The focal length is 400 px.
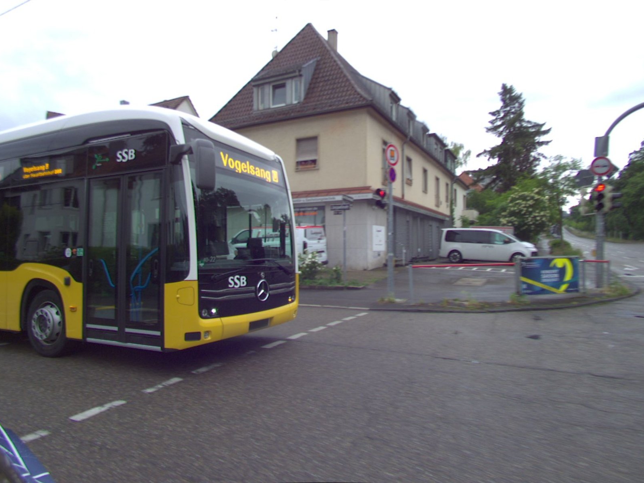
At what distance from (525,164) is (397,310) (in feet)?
179

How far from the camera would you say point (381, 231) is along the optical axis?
19.0m

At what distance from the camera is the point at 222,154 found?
5.76m

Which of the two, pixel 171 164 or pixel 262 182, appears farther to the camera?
pixel 262 182

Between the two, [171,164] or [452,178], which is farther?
[452,178]

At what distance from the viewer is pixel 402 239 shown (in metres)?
21.7

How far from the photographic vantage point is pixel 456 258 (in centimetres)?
2264

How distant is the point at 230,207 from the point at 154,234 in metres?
2.50

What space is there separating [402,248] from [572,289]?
11.9 metres

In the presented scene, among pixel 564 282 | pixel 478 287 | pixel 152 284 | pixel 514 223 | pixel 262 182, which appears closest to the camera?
pixel 152 284

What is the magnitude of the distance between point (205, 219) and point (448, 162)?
34.1m

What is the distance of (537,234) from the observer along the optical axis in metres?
32.2

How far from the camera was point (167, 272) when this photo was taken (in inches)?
179

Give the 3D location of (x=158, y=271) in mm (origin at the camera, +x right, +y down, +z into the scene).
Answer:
(-1810, 324, 4485)

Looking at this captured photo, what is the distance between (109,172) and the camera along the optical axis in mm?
4971

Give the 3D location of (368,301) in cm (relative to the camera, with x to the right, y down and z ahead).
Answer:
(129, 163, 1118)

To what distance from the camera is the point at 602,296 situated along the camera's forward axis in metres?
10.6

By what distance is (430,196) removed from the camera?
91.8 ft

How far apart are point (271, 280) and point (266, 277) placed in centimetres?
18

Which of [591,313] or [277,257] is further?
[591,313]

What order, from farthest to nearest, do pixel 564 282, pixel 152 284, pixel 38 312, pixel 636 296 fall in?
pixel 636 296, pixel 564 282, pixel 38 312, pixel 152 284

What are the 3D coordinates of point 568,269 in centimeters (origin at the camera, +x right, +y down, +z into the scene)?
(625, 69, 1008)

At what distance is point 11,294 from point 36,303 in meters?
0.59
